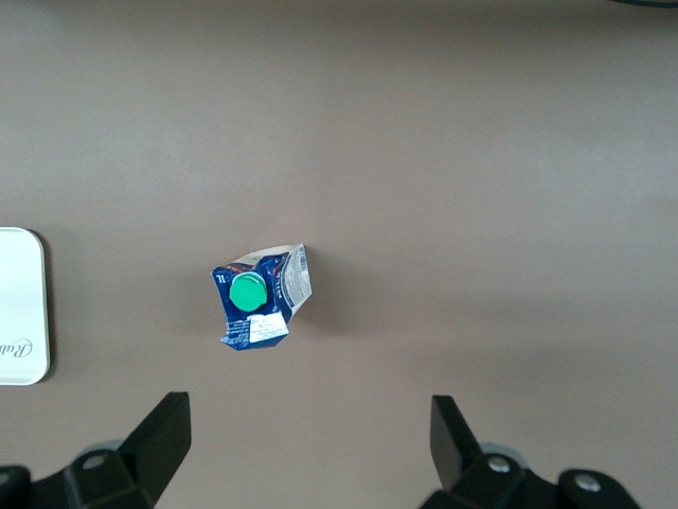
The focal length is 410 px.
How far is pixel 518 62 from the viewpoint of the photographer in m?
0.52

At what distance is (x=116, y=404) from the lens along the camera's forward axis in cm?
57.2

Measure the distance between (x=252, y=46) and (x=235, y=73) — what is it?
4.1cm

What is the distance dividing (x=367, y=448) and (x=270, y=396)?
0.15m

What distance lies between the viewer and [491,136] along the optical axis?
53.0 centimetres

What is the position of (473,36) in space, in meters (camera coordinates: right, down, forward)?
(0.168, -0.280, 0.519)

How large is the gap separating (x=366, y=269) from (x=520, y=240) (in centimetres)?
20.8

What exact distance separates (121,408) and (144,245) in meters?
0.23

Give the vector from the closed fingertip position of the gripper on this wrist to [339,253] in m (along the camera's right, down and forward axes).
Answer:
(0.008, -0.063, 0.384)

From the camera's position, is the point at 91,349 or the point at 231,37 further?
the point at 91,349

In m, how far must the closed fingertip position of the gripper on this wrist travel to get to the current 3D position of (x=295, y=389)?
0.42

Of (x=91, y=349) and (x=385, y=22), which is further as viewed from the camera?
(x=91, y=349)

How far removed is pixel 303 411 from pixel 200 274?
237 millimetres

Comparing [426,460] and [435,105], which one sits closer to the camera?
[435,105]

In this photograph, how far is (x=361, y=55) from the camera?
0.53 m

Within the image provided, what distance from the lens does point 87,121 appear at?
1.771 feet

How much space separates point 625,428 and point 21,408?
0.84 m

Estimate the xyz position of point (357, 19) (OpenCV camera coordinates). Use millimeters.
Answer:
(20, -303, 521)

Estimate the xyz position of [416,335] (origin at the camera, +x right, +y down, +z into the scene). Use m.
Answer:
(0.102, 0.107, 0.555)

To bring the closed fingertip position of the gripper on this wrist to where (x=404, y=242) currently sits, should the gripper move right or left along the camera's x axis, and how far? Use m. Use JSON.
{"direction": "right", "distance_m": 0.094}

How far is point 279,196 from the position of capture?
0.54m

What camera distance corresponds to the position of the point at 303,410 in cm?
56.8

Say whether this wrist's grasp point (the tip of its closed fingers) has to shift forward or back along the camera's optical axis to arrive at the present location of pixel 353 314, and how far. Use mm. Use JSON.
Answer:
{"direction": "forward", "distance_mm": 390}

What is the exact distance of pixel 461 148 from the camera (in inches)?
20.95

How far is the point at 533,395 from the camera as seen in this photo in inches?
21.97
